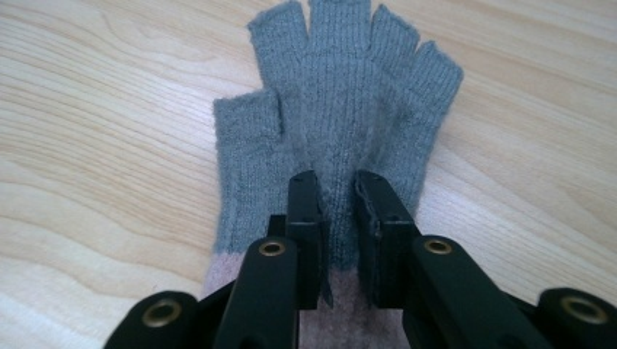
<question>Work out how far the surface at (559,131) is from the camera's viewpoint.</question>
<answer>About 0.161 meters.</answer>
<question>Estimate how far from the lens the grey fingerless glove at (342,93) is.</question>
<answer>About 0.089 meters.</answer>
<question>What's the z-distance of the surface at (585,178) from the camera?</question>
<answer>0.152 meters.</answer>
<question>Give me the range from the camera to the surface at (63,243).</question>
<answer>The depth is 0.140 meters.</answer>
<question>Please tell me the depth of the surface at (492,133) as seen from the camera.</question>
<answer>0.160 meters or so.</answer>
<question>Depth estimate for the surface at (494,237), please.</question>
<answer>About 0.142 meters from the camera.</answer>
